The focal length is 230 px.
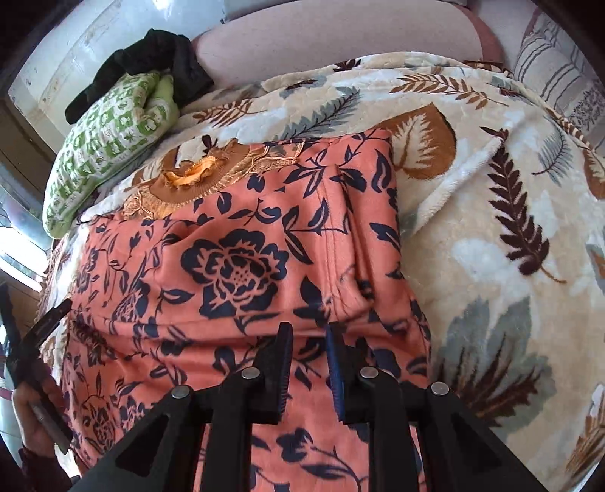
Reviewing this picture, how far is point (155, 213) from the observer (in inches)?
10.01

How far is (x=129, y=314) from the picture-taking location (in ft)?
0.520

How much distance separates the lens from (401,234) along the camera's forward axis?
0.165 meters

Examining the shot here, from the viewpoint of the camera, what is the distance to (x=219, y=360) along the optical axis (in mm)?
142

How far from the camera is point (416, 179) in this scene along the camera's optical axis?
7.50 inches

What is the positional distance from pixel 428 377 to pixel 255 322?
11.7cm

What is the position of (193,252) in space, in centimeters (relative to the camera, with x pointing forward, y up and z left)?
(15.2, 1.0, 8.1)

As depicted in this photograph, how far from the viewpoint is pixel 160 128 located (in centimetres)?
31.6

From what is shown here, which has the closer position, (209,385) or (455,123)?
(209,385)

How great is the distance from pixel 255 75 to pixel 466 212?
446 millimetres

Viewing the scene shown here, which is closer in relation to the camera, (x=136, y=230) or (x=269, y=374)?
(x=269, y=374)

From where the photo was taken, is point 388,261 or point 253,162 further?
point 253,162

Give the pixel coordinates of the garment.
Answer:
(235, 265)

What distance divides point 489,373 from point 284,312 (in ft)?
0.482

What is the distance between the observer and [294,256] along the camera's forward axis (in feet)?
0.523

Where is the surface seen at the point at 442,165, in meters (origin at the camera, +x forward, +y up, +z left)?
(0.190, 0.102, -0.137)

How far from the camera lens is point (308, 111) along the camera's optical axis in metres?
0.269

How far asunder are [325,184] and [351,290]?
85 millimetres
